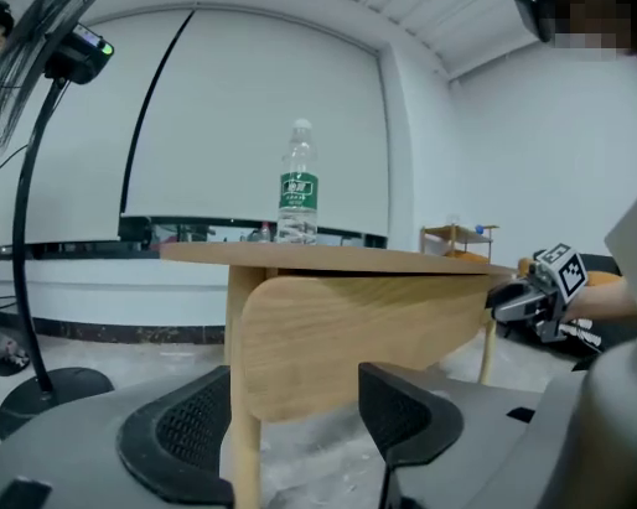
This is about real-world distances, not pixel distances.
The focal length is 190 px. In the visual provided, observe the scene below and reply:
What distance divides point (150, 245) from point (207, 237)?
335 mm

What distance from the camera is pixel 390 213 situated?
1464 millimetres

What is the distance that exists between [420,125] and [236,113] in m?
1.414

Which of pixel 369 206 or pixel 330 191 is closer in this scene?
pixel 330 191

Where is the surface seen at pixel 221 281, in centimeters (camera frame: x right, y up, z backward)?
(-43.8, -11.9, -76.9)

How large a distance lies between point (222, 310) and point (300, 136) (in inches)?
30.73

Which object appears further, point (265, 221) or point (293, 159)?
point (265, 221)

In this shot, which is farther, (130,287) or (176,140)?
(176,140)

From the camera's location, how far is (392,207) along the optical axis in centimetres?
145.5

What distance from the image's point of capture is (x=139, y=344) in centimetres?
58.1

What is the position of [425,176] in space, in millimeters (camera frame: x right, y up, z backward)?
(837, 614, -1355)

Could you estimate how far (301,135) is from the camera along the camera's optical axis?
291 mm

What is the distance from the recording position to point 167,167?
2.568 feet

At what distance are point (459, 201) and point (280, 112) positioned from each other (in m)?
1.702

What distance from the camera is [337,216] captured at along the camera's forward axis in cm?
124.4

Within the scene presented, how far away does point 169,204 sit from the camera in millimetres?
795

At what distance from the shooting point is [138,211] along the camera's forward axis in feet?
2.356
